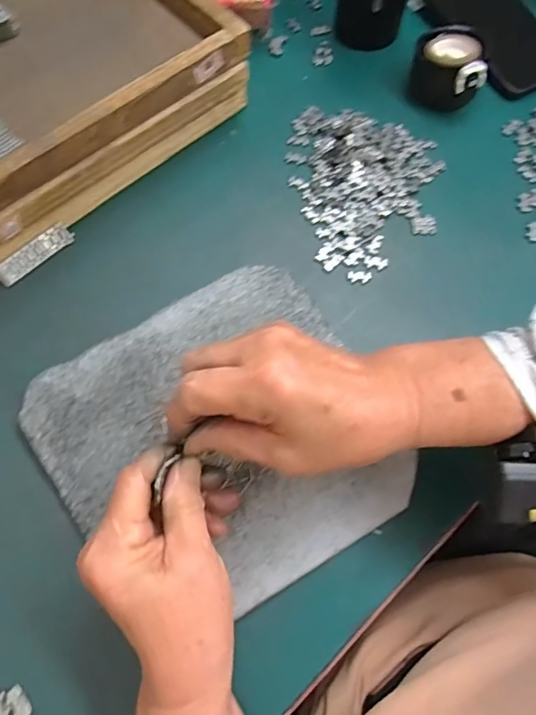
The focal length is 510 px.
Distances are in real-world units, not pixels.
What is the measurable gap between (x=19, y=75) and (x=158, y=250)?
162 mm

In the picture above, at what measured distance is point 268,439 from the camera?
0.837ft

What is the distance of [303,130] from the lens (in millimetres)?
455

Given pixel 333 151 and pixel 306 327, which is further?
pixel 333 151

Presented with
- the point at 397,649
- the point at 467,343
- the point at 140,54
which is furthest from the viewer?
the point at 140,54

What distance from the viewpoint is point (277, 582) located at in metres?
0.310

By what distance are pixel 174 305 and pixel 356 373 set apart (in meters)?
0.177

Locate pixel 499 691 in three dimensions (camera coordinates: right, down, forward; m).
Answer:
(0.105, 0.151, 0.228)

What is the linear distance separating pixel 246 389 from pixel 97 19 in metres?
0.369

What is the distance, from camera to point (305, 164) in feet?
1.451

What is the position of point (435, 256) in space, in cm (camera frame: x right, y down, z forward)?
(13.5, -8.2, 40.9)

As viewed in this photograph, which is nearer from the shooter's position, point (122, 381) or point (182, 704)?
point (182, 704)

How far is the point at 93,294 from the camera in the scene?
39.9 cm

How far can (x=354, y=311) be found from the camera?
38.5cm

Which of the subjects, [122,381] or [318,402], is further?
[122,381]

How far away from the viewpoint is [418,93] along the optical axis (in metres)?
0.461

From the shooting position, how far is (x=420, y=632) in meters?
0.336

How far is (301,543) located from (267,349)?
0.474 ft

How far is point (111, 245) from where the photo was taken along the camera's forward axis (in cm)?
41.2

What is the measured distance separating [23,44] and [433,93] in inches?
13.59

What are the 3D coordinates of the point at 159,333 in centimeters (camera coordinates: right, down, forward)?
(-8.0, -1.8, 37.2)

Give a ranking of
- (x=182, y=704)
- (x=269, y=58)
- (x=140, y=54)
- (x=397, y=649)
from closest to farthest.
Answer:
(x=182, y=704) → (x=397, y=649) → (x=140, y=54) → (x=269, y=58)

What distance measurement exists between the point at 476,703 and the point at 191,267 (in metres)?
0.331
